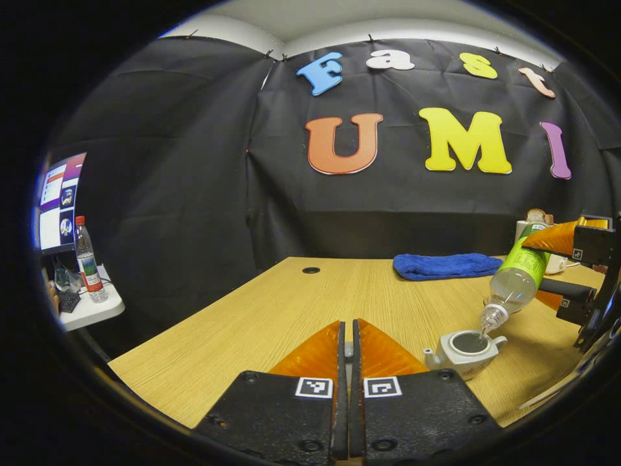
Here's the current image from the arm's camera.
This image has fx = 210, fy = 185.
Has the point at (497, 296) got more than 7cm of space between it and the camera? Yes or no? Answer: yes
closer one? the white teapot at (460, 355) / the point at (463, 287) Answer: In the depth comparison of the white teapot at (460, 355) and the point at (463, 287), the closer one is the white teapot at (460, 355).
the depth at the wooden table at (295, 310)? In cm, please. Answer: In this image, the depth of the wooden table at (295, 310) is roughly 36.7cm.
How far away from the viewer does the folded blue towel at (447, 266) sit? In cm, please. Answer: Seen from the camera, the folded blue towel at (447, 266) lies at a depth of 46.2cm.
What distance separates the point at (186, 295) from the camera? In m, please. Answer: The point at (186, 295) lies at roughly 0.664m from the camera.
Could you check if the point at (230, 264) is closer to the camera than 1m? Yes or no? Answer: yes
